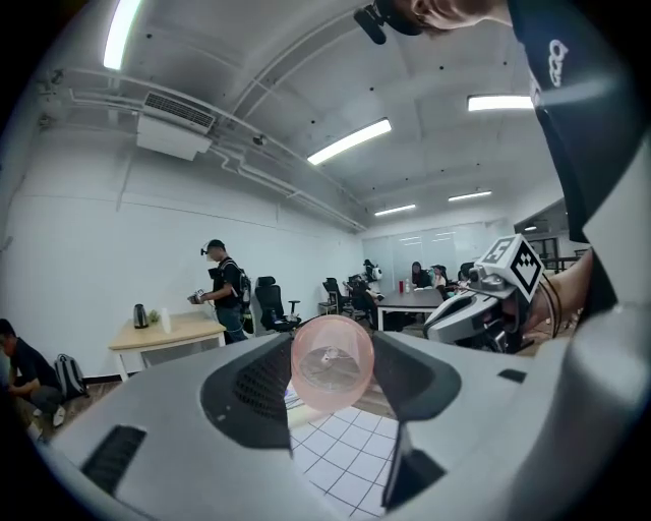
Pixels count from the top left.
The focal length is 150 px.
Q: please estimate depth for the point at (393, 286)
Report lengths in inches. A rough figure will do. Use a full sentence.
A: Seen from the camera, the point at (393, 286) lies at a depth of 201 inches.
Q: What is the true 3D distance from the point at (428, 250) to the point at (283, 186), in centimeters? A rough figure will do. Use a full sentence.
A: The point at (283, 186) lies at a distance from the point at (428, 250) of about 463 centimeters.
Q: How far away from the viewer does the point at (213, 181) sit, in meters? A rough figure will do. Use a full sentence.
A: The point at (213, 181) lies at roughly 1.97 meters from the camera.
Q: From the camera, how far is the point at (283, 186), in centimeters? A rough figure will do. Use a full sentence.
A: The point at (283, 186) appears at a camera distance of 263 centimeters.
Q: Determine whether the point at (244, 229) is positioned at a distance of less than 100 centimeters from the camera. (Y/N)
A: N
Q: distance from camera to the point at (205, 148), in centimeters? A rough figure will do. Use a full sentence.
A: In this image, the depth of the point at (205, 148) is roughly 141 centimeters.
